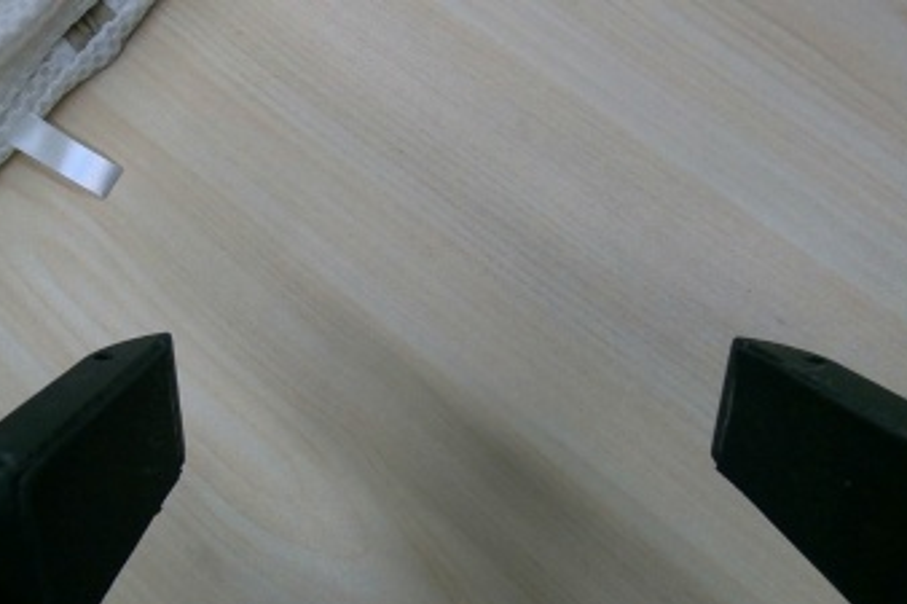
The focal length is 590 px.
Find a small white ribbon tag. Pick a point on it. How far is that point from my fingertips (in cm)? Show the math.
Where the fingertips would meet: at (442, 355), depth ≈ 11.2 cm
Small white ribbon tag: at (68, 151), depth ≈ 16.7 cm
Forward = object depth - fingertip depth = 16.7 - 11.2 = 5.5 cm
Right of the fingertips ≈ -10.3 cm
Down from the fingertips ≈ -5.6 cm
Distance = √(forward² + right² + down²) = √(5.5² + (-10.3)² + (-5.6)²) = 12.9 cm
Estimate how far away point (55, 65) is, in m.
0.168
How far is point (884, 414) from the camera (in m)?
0.068
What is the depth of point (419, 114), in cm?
16.1
